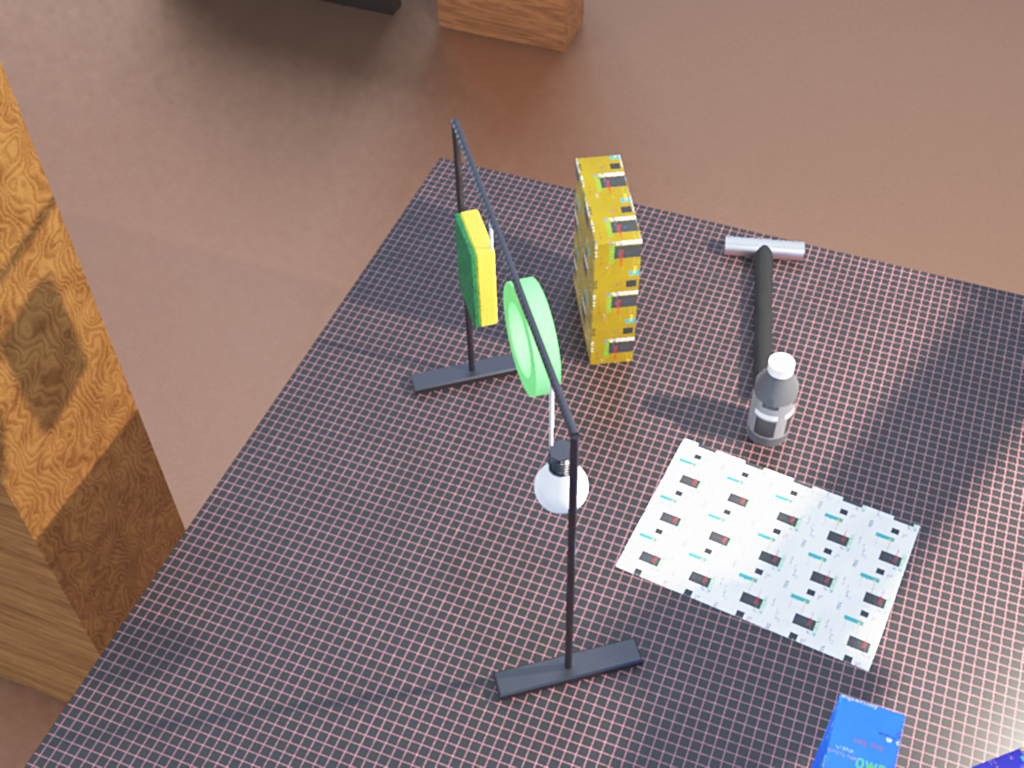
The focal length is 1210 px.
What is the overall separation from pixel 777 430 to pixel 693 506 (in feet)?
0.474

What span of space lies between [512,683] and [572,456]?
377 millimetres

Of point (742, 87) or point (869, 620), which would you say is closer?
point (869, 620)

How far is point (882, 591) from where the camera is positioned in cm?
136.6

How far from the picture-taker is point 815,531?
1.422 metres

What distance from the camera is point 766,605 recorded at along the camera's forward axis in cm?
135.8

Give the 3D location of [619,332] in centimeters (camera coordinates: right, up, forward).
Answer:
(13.9, 6.6, 156.1)

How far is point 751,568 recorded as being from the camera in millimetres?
1390

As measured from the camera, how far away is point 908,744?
1.247 meters

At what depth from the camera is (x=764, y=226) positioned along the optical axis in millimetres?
2881

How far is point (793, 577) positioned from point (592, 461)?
280 mm

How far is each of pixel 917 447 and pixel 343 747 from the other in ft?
2.560

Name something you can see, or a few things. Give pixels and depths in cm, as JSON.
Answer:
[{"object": "hammer", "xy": [763, 287], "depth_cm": 165.6}, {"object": "bulb", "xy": [558, 480], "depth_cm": 112.9}]

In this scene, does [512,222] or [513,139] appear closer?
[512,222]

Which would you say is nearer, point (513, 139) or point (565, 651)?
point (565, 651)

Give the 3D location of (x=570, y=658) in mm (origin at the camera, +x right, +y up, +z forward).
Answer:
(62, -291, 1281)

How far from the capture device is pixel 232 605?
137.3 cm

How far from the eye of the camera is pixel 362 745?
1.259 m
